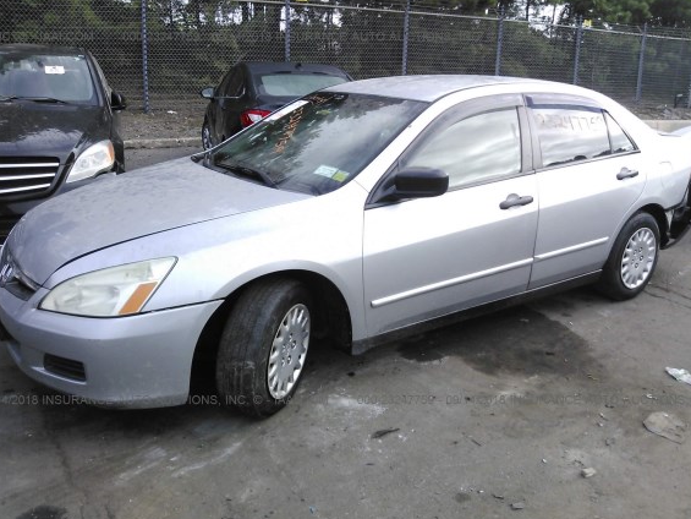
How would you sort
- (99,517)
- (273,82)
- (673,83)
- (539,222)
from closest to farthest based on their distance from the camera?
(99,517) → (539,222) → (273,82) → (673,83)

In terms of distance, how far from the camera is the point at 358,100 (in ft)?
13.9

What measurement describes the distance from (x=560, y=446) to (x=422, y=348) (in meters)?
1.18

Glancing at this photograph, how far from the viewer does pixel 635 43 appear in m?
18.4

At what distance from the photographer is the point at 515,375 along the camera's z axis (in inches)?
155

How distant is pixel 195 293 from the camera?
2968mm

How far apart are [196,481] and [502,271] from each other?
7.11ft

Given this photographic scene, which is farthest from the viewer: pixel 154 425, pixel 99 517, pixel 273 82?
pixel 273 82

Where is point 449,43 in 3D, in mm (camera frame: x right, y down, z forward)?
(2386, -4953, 15529)

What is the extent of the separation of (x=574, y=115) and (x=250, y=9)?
1122 centimetres

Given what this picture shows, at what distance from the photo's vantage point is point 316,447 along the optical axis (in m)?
3.16

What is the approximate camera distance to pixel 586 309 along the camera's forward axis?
16.3 ft

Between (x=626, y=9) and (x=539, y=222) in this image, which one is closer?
(x=539, y=222)

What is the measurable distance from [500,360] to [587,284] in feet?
3.93

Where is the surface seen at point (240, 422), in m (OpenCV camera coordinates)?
(-0.51, 0.79, 3.32)

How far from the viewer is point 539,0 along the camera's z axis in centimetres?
1955

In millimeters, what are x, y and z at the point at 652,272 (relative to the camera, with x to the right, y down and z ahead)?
(2356, 98, 5210)

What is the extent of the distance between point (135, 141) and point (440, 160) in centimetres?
840

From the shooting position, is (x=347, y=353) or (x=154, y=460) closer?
(x=154, y=460)

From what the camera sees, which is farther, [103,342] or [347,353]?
[347,353]

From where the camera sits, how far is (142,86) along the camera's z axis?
1368 cm

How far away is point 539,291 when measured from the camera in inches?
175

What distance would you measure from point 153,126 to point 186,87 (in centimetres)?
207
